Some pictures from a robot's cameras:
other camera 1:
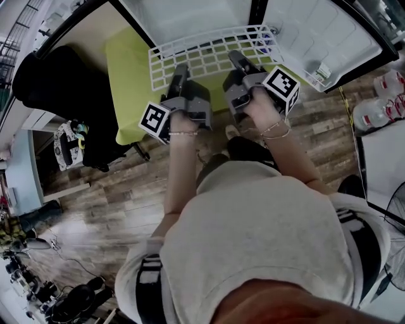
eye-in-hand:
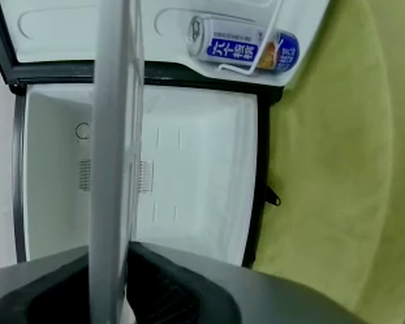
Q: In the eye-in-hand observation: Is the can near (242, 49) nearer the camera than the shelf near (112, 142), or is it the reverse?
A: Should be the shelf.
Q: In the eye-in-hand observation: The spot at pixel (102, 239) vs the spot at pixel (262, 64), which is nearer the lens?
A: The spot at pixel (102, 239) is the nearer one.
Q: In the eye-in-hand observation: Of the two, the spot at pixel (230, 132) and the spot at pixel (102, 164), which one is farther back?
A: The spot at pixel (230, 132) is deeper.
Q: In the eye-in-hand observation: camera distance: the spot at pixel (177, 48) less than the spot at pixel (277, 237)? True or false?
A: true
